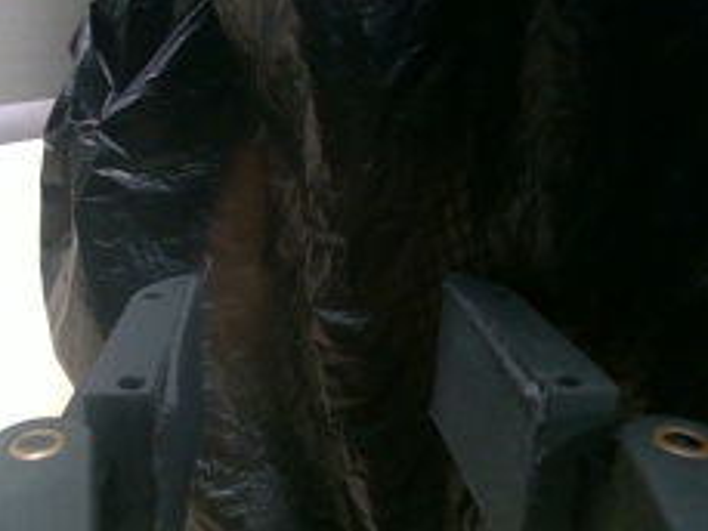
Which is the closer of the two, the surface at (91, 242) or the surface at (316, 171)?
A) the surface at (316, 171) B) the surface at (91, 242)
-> A
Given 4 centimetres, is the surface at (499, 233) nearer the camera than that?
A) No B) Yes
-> A
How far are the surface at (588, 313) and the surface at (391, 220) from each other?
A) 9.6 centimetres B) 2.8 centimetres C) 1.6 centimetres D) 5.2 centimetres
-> B
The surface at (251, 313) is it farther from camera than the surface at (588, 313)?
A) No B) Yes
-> B
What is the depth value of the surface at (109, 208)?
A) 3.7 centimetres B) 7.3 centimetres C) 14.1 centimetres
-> C
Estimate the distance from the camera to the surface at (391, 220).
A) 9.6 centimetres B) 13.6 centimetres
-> A
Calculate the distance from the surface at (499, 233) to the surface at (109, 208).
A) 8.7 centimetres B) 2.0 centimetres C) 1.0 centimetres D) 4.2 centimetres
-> A
